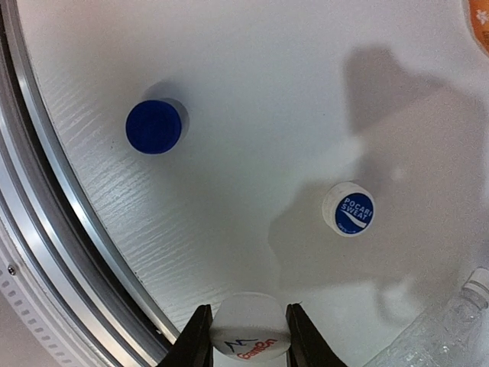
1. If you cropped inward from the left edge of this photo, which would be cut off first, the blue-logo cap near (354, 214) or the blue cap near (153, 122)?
the blue cap
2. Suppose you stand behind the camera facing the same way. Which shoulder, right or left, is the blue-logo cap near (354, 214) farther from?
left
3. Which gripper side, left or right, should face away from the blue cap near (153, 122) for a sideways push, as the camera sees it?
right
